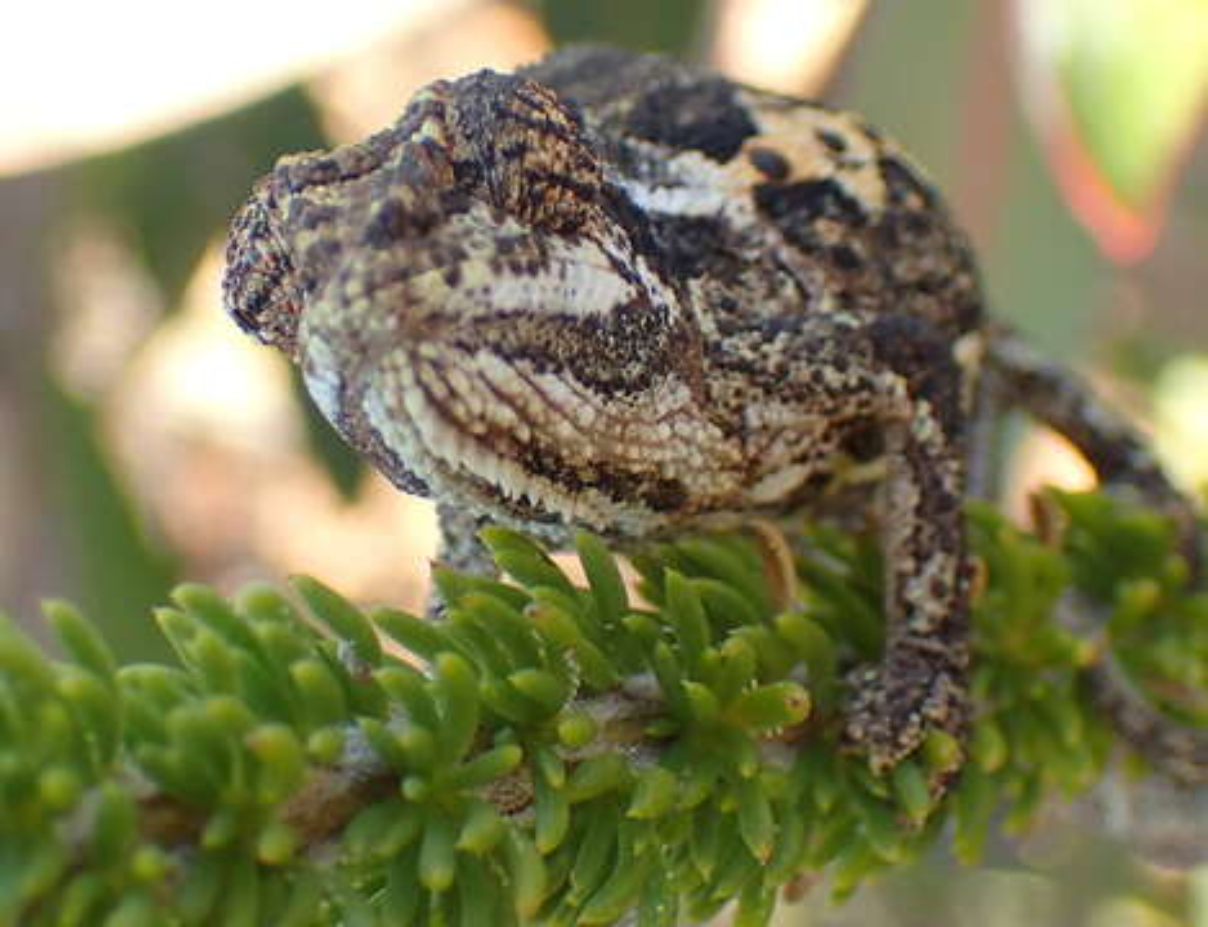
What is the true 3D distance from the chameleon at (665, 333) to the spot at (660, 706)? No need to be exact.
17 millimetres
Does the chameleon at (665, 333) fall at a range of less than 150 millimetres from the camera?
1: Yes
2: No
1
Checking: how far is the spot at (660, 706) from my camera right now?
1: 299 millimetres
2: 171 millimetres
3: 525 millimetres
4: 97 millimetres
4
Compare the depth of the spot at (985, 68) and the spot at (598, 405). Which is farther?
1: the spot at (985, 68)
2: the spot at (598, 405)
1
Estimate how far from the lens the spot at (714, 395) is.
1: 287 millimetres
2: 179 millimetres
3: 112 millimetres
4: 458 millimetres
3
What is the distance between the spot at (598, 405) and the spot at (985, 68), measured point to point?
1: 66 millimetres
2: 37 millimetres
1
